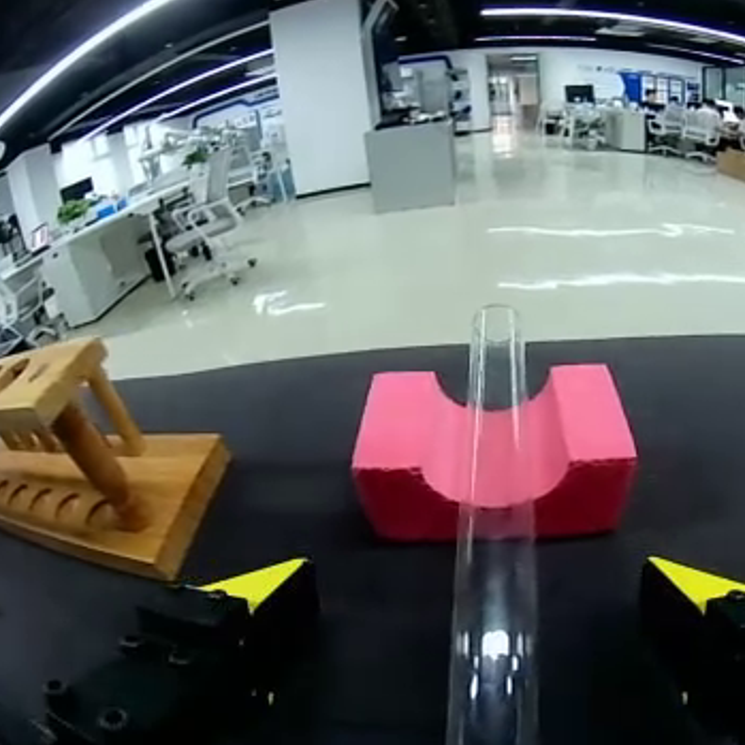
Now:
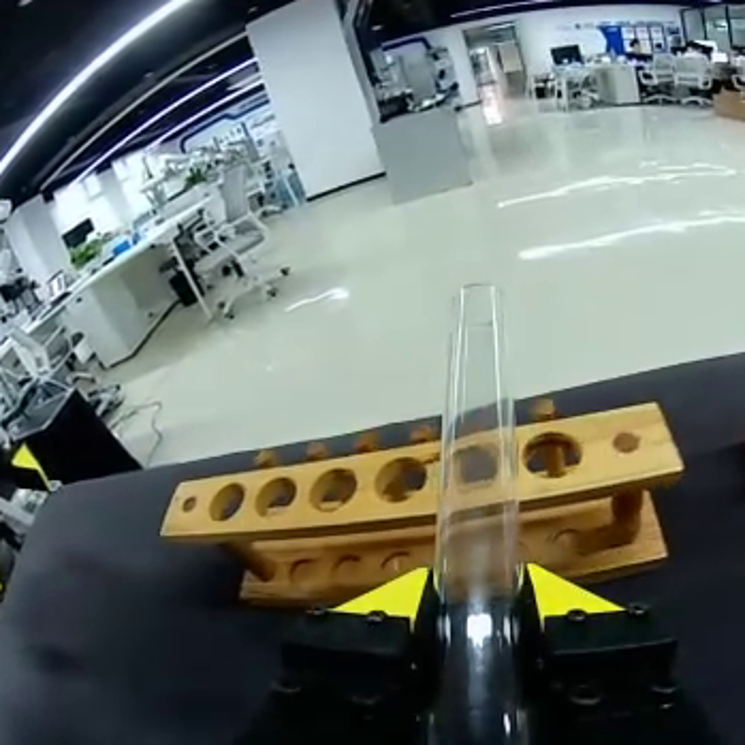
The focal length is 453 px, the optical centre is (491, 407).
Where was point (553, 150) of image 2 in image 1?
[552, 186]
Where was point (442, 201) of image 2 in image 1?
[423, 219]
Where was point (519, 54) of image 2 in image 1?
[537, 88]
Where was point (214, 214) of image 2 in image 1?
[197, 194]
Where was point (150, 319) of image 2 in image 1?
[121, 287]
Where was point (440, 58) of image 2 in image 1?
[459, 80]
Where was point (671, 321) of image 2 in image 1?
hidden
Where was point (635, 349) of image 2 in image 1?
hidden
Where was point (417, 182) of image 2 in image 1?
[400, 194]
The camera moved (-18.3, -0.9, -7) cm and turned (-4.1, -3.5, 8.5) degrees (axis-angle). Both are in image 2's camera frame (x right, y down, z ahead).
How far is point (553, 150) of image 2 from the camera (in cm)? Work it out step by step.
Match in image 1: (552, 186)
Lens distortion: too large to triangulate
Depth ~ 383.0 cm
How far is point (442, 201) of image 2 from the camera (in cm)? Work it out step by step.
Match in image 1: (423, 219)
Lens distortion: too large to triangulate
Depth ~ 334.8 cm
